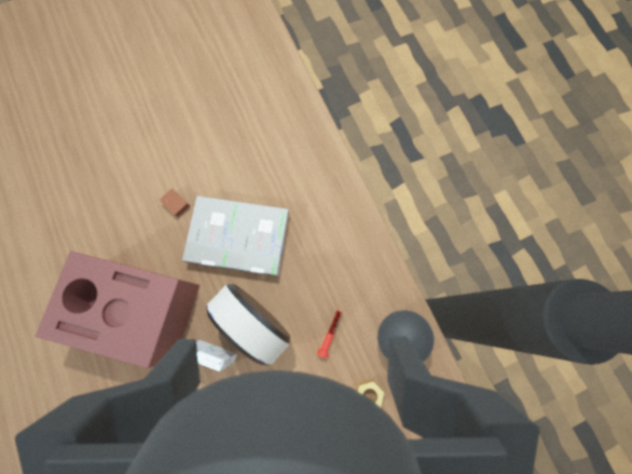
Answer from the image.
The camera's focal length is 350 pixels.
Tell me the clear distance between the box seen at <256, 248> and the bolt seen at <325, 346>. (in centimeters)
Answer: 7
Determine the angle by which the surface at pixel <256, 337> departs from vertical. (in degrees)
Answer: 66
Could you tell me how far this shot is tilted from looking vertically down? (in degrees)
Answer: 12
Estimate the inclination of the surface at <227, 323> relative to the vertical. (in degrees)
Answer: 76
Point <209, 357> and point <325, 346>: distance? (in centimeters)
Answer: 12
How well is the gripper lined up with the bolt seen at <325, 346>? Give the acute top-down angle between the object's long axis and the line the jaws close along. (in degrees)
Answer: 67
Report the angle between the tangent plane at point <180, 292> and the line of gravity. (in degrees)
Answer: 0
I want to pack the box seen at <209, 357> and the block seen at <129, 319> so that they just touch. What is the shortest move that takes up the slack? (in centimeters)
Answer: 2
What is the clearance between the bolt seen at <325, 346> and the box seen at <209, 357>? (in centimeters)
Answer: 9
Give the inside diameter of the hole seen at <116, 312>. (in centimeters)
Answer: 3
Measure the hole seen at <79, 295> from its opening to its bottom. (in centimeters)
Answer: 4
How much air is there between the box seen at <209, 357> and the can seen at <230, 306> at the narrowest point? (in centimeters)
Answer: 2
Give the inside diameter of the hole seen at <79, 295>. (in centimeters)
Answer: 3
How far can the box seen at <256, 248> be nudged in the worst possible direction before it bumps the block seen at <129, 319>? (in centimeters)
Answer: 2
